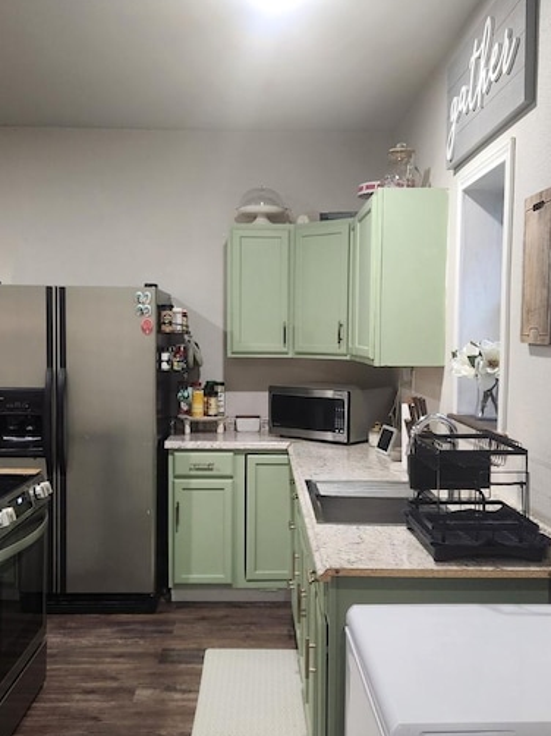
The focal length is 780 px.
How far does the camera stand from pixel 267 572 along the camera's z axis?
4313 millimetres

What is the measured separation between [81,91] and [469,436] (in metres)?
2.91

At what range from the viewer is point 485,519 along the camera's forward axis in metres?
2.23

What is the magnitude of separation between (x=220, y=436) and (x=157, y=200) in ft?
5.03

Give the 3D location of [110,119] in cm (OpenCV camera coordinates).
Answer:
(-97, -145, 467)

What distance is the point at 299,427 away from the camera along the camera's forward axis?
181 inches

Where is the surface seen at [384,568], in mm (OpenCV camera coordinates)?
(287, 527, 2021)

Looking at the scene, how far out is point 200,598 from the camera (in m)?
4.40

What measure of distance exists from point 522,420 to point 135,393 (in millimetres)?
2329

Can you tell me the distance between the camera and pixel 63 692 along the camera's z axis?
10.6 feet

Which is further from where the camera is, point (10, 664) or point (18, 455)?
point (18, 455)

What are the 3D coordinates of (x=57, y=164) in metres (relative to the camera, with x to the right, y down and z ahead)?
(-1.34, -1.25, 4.89)

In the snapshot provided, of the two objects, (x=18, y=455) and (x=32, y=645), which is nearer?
(x=32, y=645)

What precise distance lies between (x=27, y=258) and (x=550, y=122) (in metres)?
3.54

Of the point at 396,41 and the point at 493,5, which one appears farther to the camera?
the point at 396,41

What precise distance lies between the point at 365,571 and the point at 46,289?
2806mm

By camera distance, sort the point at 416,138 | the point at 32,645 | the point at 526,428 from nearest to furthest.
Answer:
the point at 526,428 < the point at 32,645 < the point at 416,138

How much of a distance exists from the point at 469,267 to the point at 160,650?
2.28 meters

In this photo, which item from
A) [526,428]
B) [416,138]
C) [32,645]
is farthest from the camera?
[416,138]

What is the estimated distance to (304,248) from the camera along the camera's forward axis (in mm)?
4565

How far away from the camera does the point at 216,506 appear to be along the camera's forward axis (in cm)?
430

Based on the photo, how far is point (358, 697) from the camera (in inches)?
63.8

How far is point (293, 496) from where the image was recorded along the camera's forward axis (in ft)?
12.5
